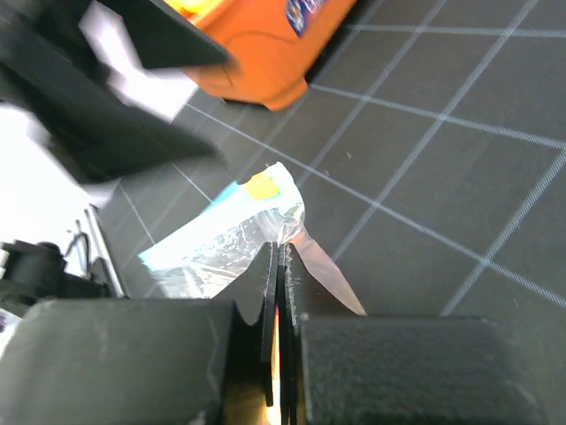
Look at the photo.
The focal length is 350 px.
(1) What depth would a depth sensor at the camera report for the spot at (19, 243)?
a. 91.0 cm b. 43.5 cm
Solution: b.
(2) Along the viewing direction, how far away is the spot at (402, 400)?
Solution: 2.9 cm.
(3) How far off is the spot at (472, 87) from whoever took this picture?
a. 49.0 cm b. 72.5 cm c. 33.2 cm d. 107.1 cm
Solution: c.
